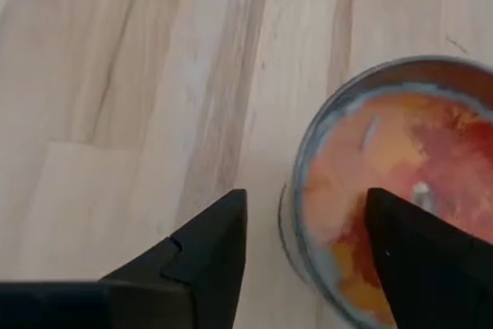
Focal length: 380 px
(1) Is the orange candle tin at x=430, y=130 on the left or right of the gripper as seen in the photo?
Solution: right
(2) In camera terms, does the TCP go up or down to point at the orange candle tin at x=430, y=130?
Solution: up
(3) depth from camera for the orange candle tin at x=430, y=130
Report lengths in millimeters.
Solution: 114 mm
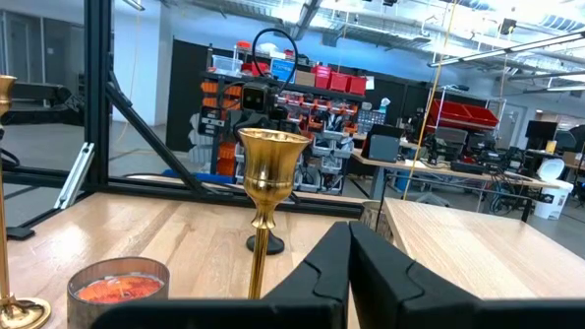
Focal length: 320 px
(4) Is the gold holder at x=25, y=313 on the left or right of the gripper as seen in the photo?
Solution: left
(5) In camera terms, does the TCP go up or down to point at the gold holder at x=25, y=313?
Solution: down
(6) depth from camera for the gold holder at x=25, y=313
Report lengths in millimeters.
Solution: 318 mm
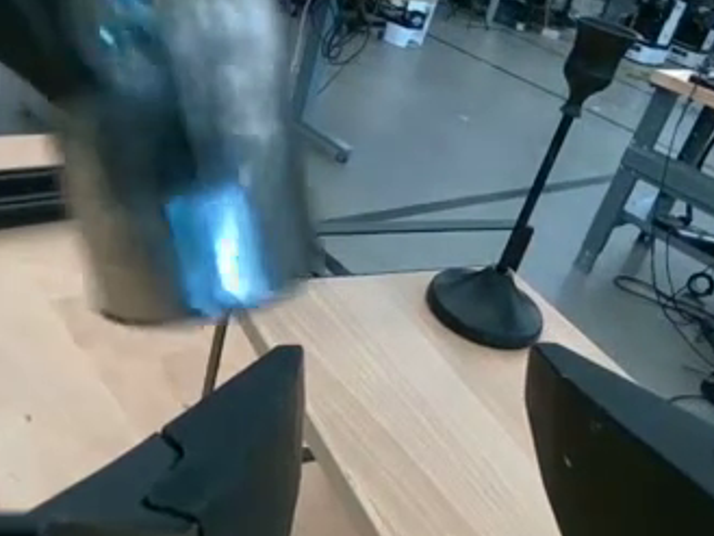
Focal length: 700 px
(7) Is the black holder at x=485, y=309 on the left or right of the gripper as seen in the photo?
Solution: right
(8) depth from camera for the black holder at x=485, y=309
Report lengths in millimeters.
Solution: 387 mm
